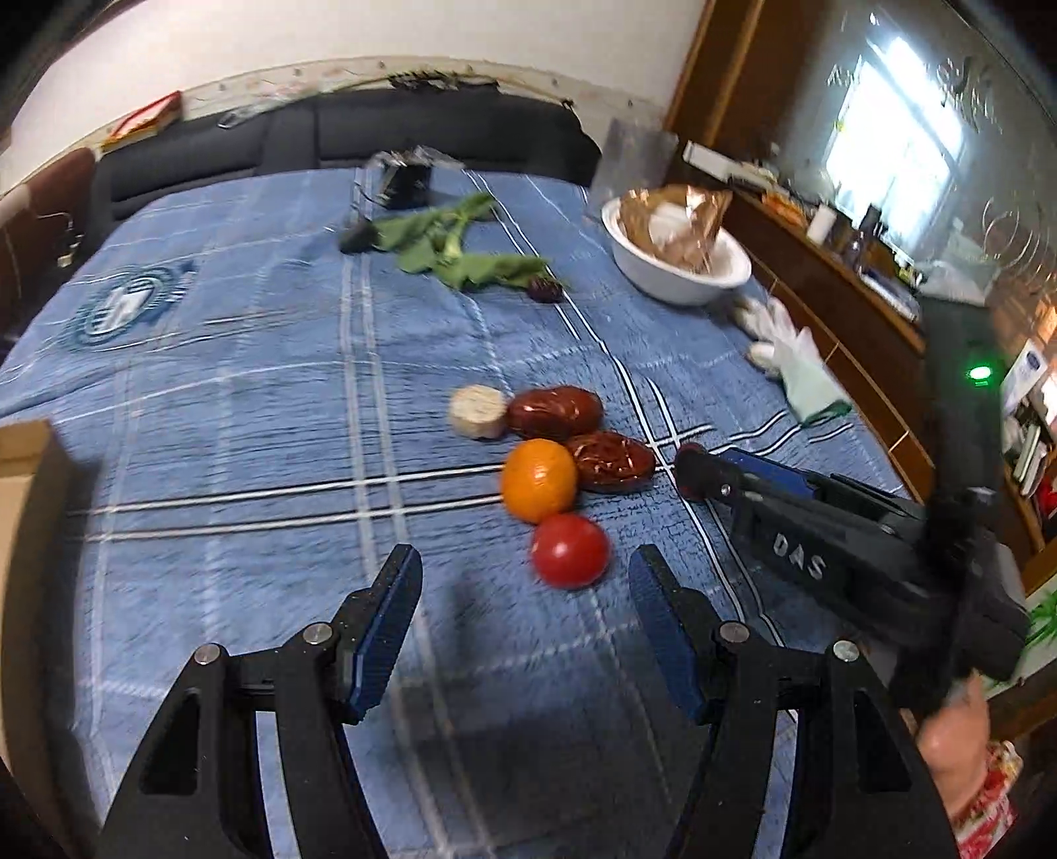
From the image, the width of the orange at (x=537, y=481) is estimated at 3.1 cm.
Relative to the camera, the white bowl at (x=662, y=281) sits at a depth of 31.1 cm.
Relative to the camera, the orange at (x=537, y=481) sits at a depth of 15.7 cm.
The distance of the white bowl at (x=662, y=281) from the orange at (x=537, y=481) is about 24.3 cm.
